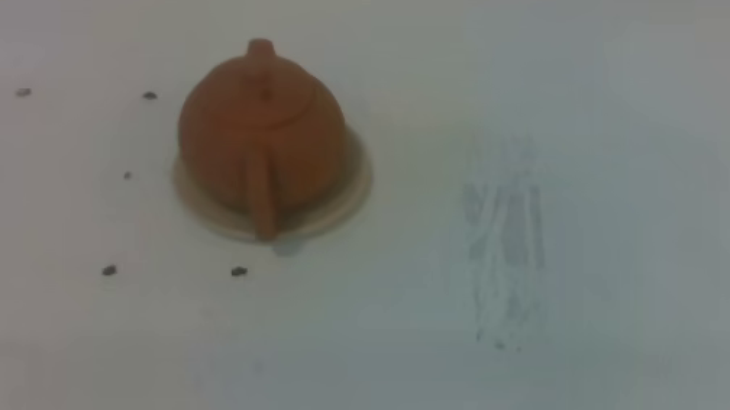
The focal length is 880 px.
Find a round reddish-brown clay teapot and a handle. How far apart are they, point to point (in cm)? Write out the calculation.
Round reddish-brown clay teapot: pixel (262, 131), depth ≈ 44.7 cm
Handle: pixel (258, 189), depth ≈ 45.0 cm
Difference across the image ≈ 2.9 cm
Depth difference = 45.0 - 44.7 = 0.3 cm
Straight-line distance = √(difference across the image² + depth difference²) = √(2.9² + 0.3²) = 2.9 cm
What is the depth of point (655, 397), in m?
0.428
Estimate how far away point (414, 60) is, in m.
0.576
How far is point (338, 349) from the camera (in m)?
0.432
